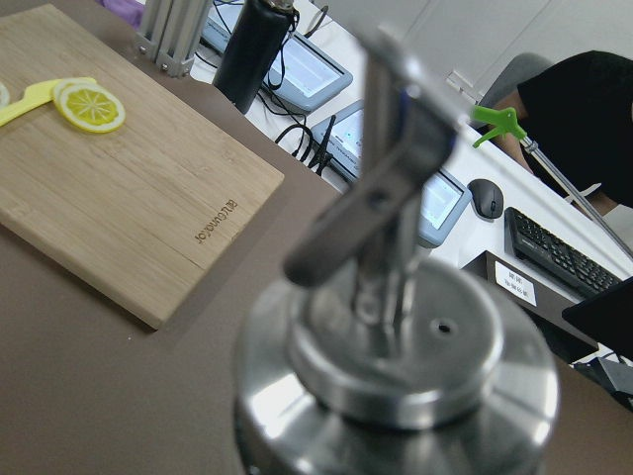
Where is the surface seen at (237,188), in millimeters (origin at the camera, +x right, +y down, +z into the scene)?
(-85, -51, 487)

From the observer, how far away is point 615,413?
0.597 metres

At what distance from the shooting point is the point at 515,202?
104.7 centimetres

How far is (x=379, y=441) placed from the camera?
12.4cm

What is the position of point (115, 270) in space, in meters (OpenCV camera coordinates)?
(-0.164, 0.028, 0.371)

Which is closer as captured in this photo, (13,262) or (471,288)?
(471,288)

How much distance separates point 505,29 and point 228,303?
218.7 centimetres

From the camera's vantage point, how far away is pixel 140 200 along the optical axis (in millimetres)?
421

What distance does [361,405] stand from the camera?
0.127 m

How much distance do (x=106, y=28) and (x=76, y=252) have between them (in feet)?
1.080

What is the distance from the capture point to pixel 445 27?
2196 mm

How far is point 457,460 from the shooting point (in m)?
0.119

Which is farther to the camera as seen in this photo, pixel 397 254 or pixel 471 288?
pixel 471 288

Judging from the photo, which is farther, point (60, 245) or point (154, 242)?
point (154, 242)

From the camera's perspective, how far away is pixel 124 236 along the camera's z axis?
393 millimetres

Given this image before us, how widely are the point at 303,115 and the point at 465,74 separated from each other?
69.10 inches

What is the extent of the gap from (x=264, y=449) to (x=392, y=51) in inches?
4.39

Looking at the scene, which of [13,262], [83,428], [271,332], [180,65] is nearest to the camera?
[271,332]

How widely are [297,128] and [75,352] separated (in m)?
0.531

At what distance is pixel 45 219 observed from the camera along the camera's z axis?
36.7 cm

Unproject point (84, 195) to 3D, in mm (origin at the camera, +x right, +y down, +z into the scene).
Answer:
(-202, -35, 396)

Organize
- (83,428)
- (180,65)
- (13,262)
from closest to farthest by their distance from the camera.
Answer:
(83,428), (13,262), (180,65)

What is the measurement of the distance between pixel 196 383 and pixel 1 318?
0.148 metres
